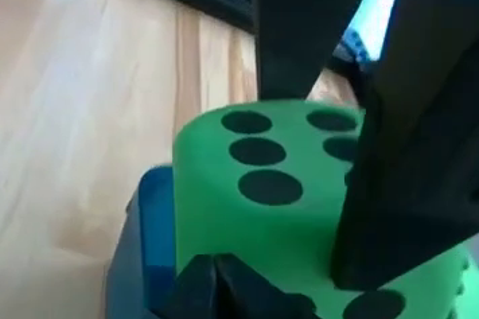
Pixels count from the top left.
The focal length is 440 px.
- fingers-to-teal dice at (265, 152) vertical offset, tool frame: up by 0.024 m
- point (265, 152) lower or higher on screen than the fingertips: higher
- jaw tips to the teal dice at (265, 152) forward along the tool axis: 0.032 m
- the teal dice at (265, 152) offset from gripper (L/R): right by 0.015 m
